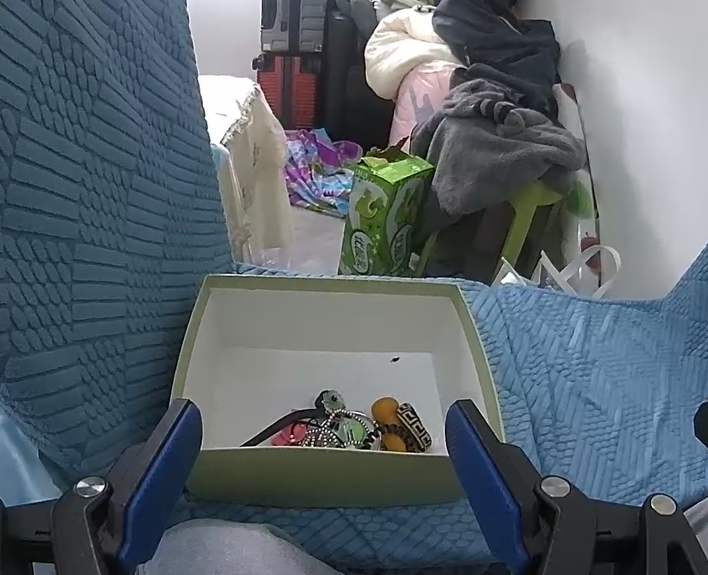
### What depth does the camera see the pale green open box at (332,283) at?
37.7 centimetres.

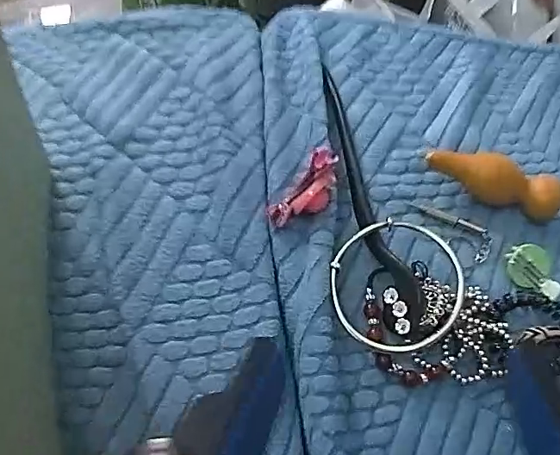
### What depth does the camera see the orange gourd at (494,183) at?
27.5 centimetres.

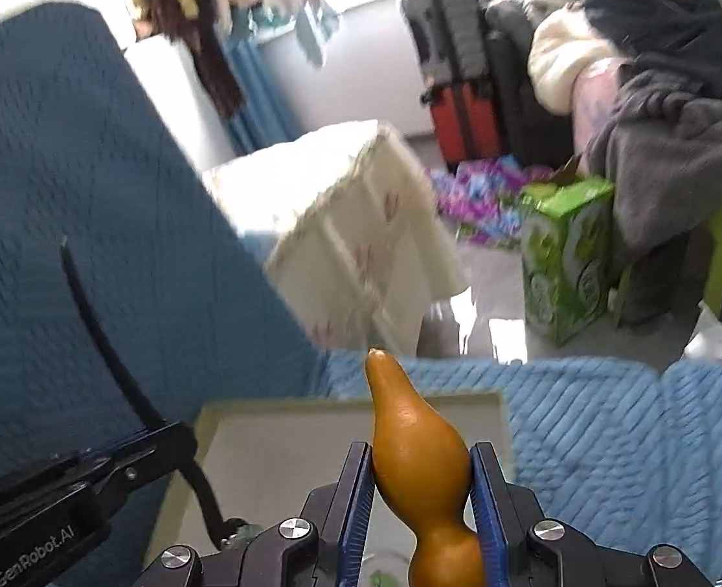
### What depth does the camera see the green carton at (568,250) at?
68.1 centimetres.

